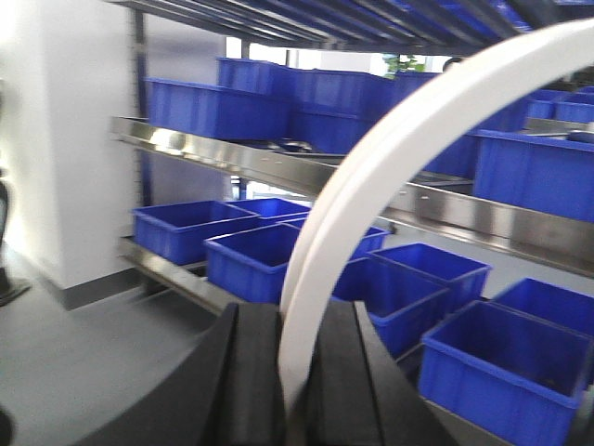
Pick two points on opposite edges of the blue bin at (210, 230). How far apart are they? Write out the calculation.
Real size: about 54.3 cm
Edges: (134, 238), (256, 226)
Size in the image = sqrt((256 - 134)^2 + (238 - 226)^2) = 123 px
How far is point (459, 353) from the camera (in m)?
1.159
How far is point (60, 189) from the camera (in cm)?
204.0
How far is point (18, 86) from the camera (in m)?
2.064
